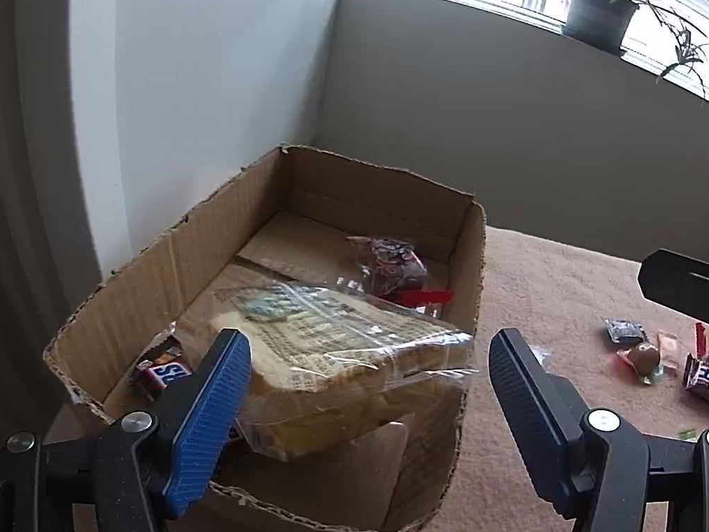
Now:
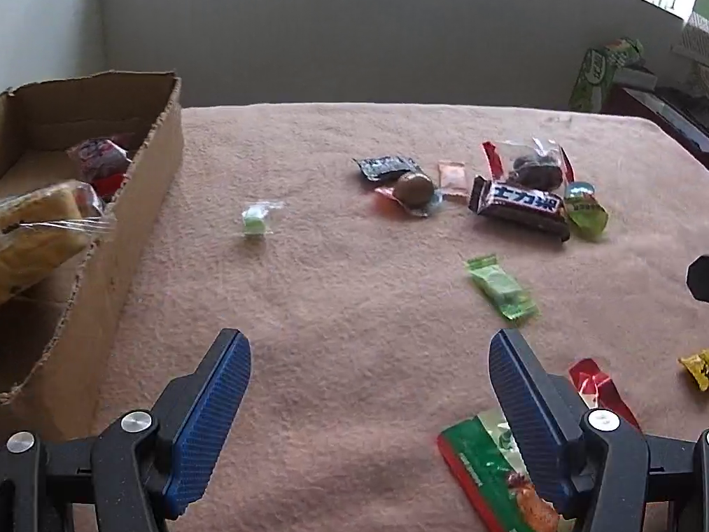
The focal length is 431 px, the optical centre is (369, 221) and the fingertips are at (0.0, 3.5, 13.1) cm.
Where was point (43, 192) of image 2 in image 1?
[418, 327]
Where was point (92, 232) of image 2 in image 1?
[464, 378]
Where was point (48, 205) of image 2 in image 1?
[439, 352]
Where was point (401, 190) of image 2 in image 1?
[636, 357]
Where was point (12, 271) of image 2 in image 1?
[386, 406]
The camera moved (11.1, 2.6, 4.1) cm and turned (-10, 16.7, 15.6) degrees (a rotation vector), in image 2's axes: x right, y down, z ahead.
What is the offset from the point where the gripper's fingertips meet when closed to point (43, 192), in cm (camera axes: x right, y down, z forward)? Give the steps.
In image 1: (418, 327)
Lens distortion: too large to triangulate
Depth by eye ≈ 13.4 cm
Right of the camera ≈ -12.9 cm
Down from the camera ≈ -1.1 cm
From the fingertips = (right, down, depth) - fingertips = (-12.9, -1.1, 13.4) - (0.0, 3.5, 13.1) = (-12.9, -4.6, 0.3) cm
Is that point where the fingertips would close? no
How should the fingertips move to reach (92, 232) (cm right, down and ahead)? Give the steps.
In image 1: (464, 378)
Lens distortion: too large to triangulate
Depth by eye ≈ 14.6 cm
Right of the camera ≈ -11.0 cm
Down from the camera ≈ 0.4 cm
From the fingertips = (right, down, depth) - fingertips = (-11.0, 0.4, 14.6) - (0.0, 3.5, 13.1) = (-11.0, -3.1, 1.5) cm
Is that point where the fingertips would close? no
